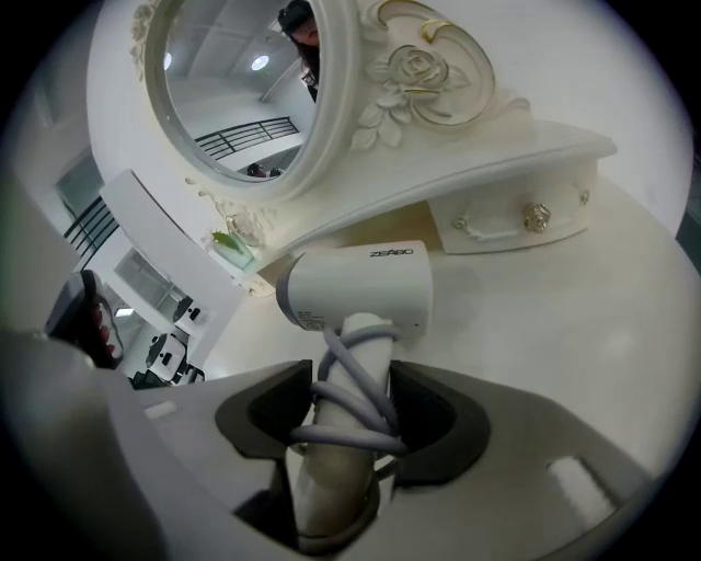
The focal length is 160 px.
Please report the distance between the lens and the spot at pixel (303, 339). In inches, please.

8.3 inches

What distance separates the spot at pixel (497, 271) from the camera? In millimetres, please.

120 millimetres

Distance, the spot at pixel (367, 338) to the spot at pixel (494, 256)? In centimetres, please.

14.7 centimetres

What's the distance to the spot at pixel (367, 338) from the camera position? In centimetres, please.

8.6 centimetres

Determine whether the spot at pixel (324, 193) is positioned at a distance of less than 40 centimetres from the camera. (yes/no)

yes

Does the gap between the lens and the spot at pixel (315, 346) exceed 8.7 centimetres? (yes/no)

yes

